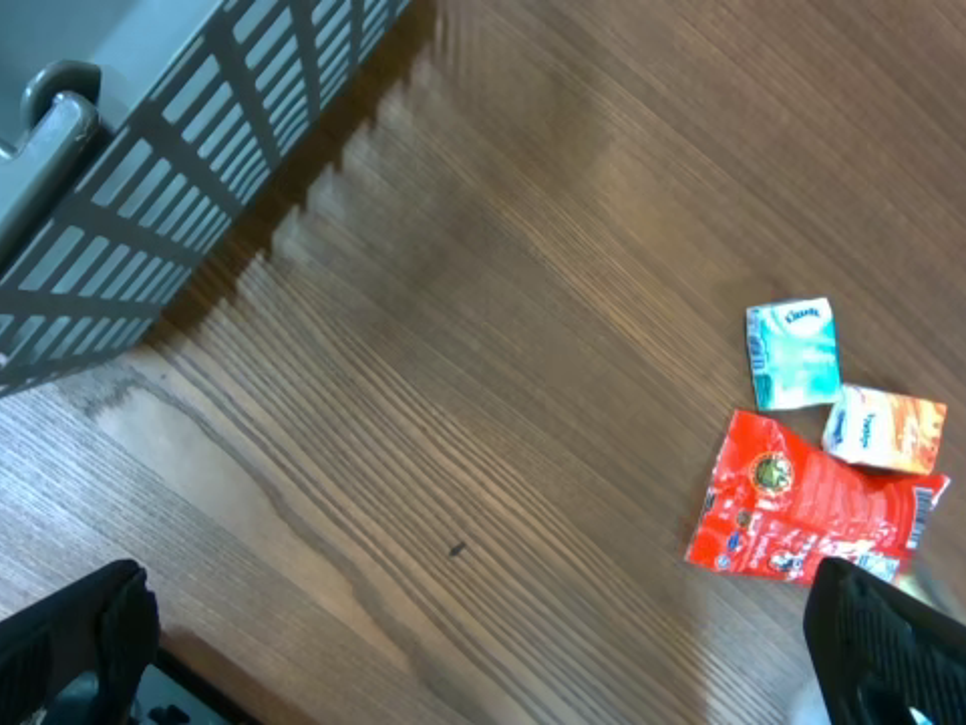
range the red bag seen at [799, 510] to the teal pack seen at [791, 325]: 0.132 m
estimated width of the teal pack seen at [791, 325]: 0.055 m
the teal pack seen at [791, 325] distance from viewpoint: 0.438 m
